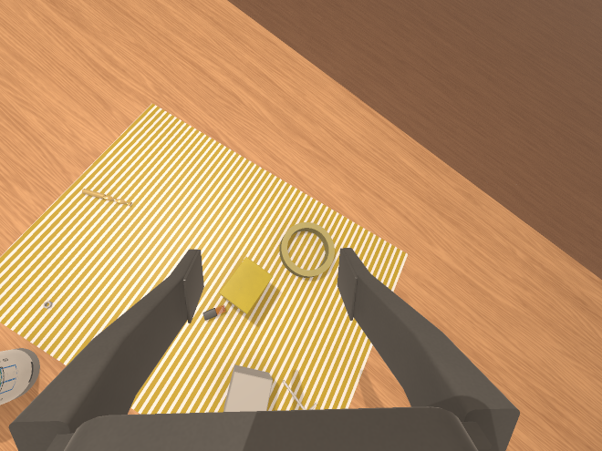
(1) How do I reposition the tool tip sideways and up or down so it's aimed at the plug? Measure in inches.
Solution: left by 3.7 and down by 9.2
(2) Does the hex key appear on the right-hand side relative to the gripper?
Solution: yes
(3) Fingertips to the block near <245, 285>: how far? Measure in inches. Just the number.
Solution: 11.2
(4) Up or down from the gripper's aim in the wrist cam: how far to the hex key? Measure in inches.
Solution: down by 13.8
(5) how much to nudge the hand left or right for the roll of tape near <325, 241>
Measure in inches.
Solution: right by 3.9
